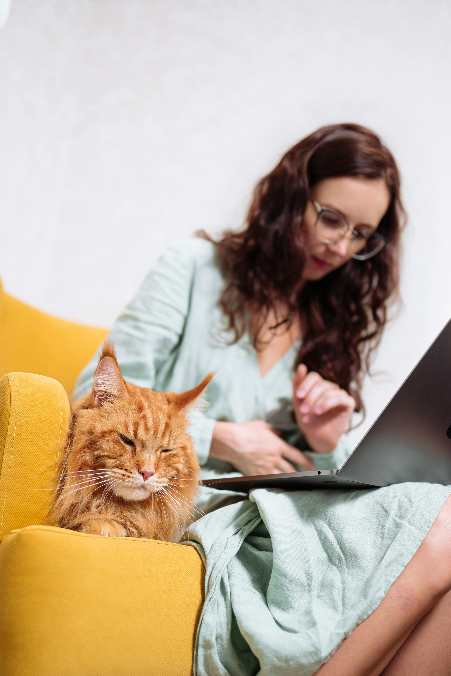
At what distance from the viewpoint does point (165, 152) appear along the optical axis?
81.7 inches

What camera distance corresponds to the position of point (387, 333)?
2008mm

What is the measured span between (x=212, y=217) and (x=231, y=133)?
1.19ft

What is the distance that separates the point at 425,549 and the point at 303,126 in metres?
1.74

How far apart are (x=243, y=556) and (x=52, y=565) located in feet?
1.05

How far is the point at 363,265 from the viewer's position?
65.7 inches

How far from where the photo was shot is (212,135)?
6.73 feet

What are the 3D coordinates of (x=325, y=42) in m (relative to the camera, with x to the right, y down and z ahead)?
(0.41, -1.21, 1.96)

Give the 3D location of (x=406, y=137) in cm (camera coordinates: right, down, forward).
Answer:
(73, -81, 193)

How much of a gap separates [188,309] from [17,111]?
1.14 metres

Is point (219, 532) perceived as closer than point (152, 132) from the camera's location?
Yes

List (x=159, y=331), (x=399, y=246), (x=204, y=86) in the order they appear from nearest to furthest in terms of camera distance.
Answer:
(x=159, y=331) < (x=399, y=246) < (x=204, y=86)

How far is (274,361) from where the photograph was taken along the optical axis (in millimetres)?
1479

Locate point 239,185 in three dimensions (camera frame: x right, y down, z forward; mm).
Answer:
(60, -652, 2037)

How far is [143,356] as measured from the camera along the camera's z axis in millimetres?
1238

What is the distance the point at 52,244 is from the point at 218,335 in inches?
43.8

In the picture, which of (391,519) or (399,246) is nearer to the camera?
(391,519)

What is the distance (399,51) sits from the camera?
6.27 ft

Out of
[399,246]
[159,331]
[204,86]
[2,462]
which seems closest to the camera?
[2,462]

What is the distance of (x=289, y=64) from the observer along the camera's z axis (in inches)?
78.0

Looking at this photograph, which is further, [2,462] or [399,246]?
[399,246]

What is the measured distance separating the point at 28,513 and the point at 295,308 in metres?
1.06

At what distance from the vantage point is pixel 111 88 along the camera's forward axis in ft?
6.83
